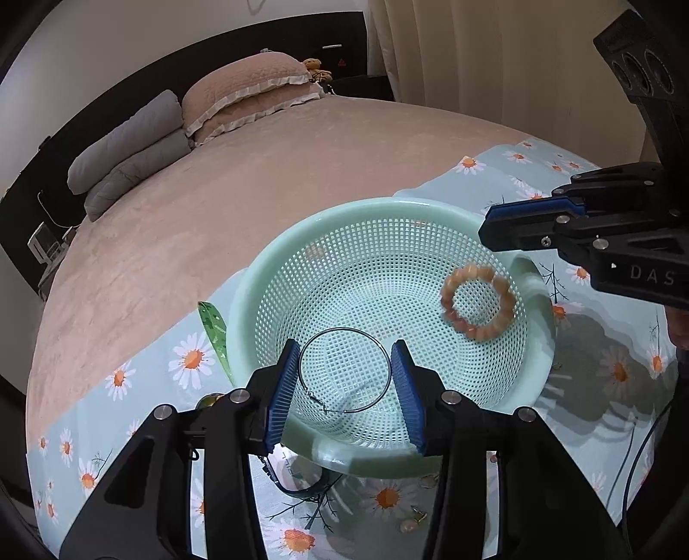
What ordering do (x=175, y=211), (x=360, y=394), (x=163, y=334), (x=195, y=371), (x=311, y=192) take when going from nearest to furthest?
(x=360, y=394)
(x=195, y=371)
(x=163, y=334)
(x=311, y=192)
(x=175, y=211)

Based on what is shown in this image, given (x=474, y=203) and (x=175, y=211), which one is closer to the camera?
(x=474, y=203)

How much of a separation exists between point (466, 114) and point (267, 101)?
997 millimetres

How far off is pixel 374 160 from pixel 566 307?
382mm

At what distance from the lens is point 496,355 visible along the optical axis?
0.542 feet

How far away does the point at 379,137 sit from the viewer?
52.9 centimetres

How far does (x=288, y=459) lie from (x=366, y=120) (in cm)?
76.7

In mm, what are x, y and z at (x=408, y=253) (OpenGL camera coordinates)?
(60, 26, -243)

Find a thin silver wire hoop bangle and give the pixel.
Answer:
(344, 370)

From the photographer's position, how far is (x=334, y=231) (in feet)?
0.741

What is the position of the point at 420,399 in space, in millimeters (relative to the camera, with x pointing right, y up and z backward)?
(25, -39, -78)

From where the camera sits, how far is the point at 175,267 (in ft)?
1.087

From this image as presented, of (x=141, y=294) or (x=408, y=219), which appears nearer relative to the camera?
(x=408, y=219)

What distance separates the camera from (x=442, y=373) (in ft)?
0.609

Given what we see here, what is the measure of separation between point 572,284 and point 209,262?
44.3 centimetres

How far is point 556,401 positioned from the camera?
0.144 meters

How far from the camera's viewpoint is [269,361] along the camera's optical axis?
16.6 cm

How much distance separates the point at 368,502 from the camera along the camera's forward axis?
0.132 metres
